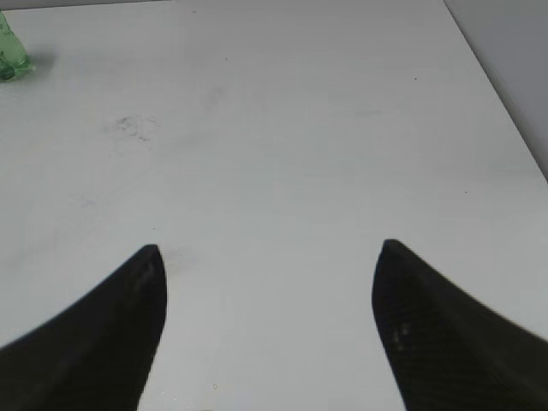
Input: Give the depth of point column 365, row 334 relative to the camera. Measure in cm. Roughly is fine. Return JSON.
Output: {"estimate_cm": 33}
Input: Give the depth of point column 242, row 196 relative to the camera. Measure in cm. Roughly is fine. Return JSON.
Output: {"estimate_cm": 41}
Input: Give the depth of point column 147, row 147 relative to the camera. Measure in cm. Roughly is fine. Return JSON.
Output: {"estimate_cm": 46}
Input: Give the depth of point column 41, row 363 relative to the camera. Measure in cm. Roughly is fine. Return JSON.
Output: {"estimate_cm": 7}
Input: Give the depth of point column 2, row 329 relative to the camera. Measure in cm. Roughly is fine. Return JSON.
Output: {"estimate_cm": 34}
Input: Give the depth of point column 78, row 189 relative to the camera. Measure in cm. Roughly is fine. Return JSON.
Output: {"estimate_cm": 42}
